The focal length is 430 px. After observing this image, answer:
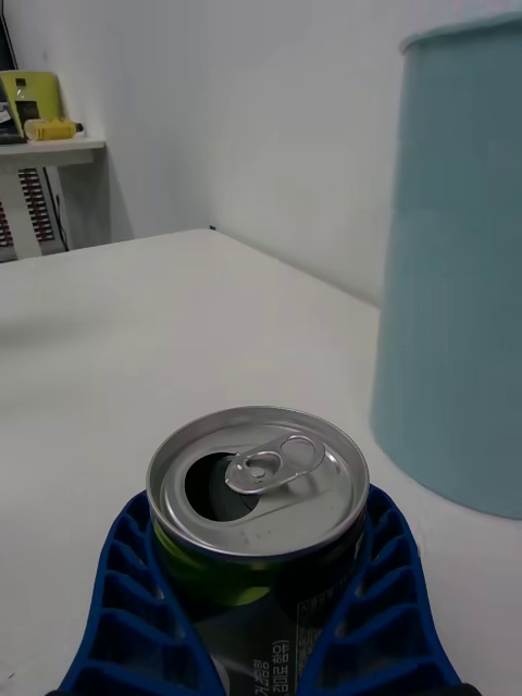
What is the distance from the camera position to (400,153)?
208mm

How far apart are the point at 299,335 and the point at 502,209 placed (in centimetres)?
26.4

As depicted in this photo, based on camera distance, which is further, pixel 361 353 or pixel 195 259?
pixel 195 259

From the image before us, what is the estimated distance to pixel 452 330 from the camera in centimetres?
20.2

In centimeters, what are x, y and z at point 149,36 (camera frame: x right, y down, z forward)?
(-20.9, -61.6, 82.5)

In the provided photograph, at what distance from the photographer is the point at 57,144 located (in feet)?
4.223

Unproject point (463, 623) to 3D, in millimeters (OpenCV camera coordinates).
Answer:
(90, 119, 184)

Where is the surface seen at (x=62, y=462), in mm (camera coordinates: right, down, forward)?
(-126, 73, 277)

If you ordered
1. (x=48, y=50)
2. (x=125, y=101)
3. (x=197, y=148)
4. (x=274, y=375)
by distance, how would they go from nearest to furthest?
(x=274, y=375) < (x=197, y=148) < (x=125, y=101) < (x=48, y=50)

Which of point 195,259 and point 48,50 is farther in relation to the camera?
point 48,50

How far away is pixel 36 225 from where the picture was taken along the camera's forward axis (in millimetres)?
3082

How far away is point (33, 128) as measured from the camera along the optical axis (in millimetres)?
1360

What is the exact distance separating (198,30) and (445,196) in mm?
669

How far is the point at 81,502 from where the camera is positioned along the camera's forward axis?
0.248 metres

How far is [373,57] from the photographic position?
397 mm

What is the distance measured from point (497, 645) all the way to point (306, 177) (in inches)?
19.38

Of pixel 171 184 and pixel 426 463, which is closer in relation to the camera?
pixel 426 463

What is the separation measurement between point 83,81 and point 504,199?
62.40 inches

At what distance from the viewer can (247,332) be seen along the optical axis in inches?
16.85

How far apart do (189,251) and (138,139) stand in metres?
0.554

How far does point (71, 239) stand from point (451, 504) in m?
2.843

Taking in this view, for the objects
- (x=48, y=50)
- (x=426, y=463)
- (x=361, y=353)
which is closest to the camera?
(x=426, y=463)

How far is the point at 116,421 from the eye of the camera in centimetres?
31.2
